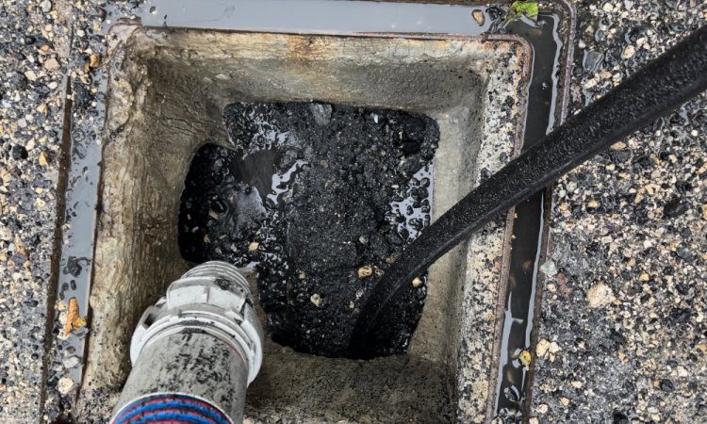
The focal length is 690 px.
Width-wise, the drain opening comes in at 34 cm.
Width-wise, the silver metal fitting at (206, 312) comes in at 11 cm.
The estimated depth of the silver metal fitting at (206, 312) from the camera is 59 cm.
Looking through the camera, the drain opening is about 84 cm away.
